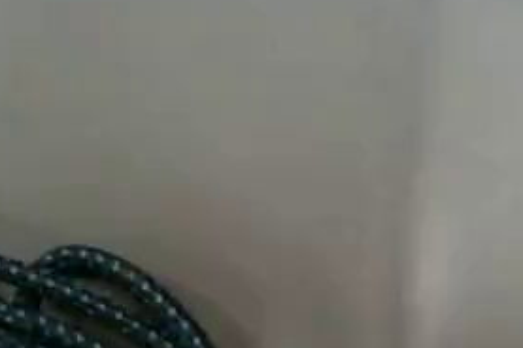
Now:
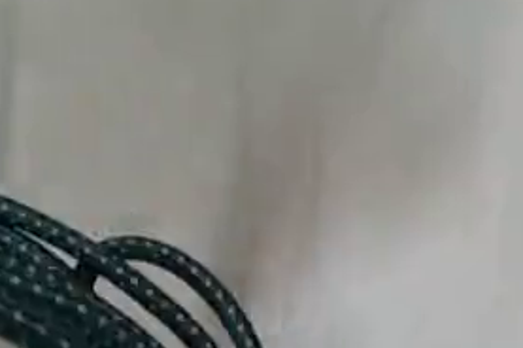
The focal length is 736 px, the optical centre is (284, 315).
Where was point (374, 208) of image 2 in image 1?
out of view
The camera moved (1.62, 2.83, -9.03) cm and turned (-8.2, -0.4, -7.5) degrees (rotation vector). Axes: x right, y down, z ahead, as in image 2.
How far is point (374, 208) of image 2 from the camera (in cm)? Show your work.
Match in image 1: out of view, so can't triangulate
Depth ≈ 23.6 cm
